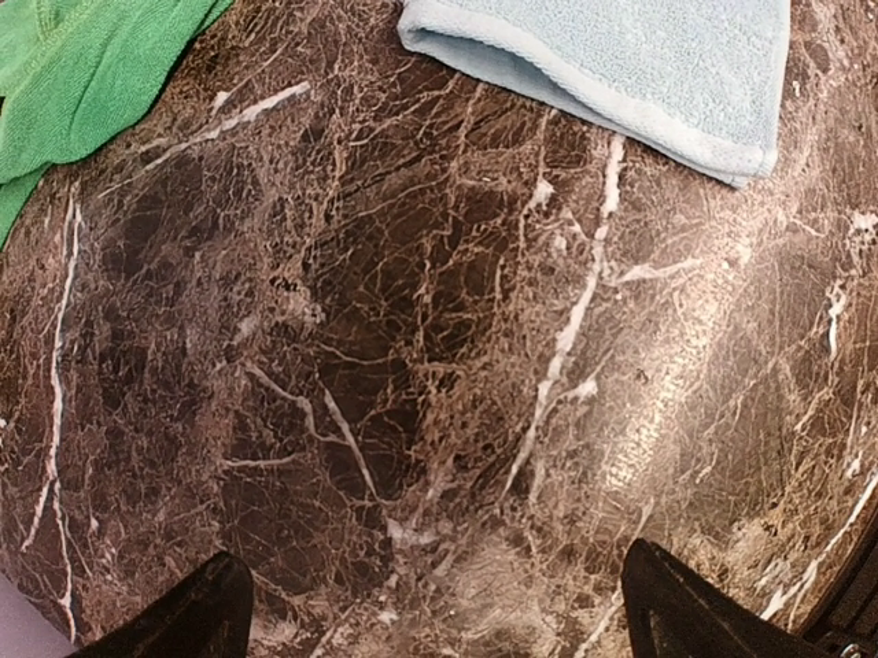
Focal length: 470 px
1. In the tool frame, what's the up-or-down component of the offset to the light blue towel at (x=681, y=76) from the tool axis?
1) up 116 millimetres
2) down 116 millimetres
1
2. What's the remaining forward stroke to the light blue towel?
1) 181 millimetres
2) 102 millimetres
2
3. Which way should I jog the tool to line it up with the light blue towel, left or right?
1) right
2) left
1
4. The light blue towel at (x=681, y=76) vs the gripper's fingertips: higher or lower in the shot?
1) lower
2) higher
2
